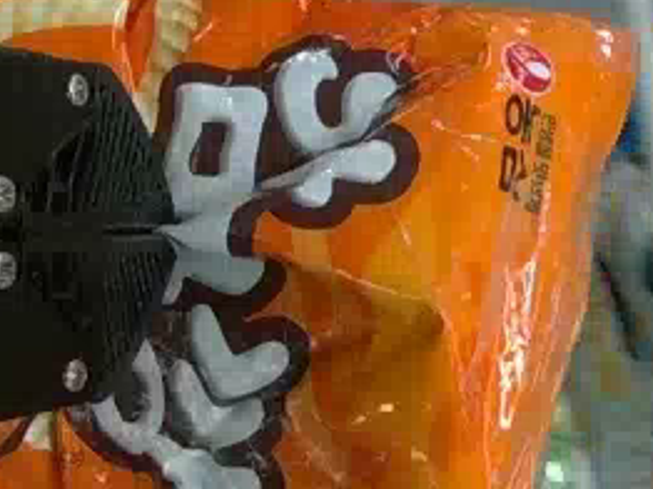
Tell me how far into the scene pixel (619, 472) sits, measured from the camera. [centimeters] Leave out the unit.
54.0
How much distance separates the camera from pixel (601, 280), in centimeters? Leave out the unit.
53.1
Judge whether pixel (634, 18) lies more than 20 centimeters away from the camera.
Yep.
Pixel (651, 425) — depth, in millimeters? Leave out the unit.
495
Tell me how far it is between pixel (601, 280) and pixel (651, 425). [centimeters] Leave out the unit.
8.5
